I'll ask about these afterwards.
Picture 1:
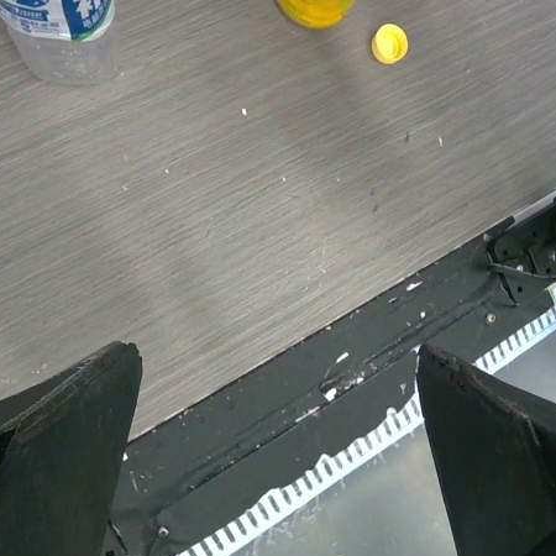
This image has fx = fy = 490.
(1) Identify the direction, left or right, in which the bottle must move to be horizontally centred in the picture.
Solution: Right
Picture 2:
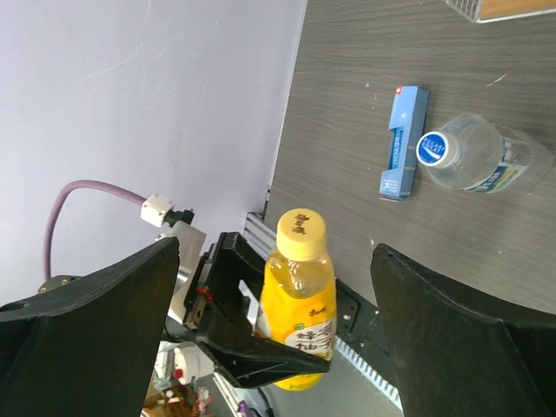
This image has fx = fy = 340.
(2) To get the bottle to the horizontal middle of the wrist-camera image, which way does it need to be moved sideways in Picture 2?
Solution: Left
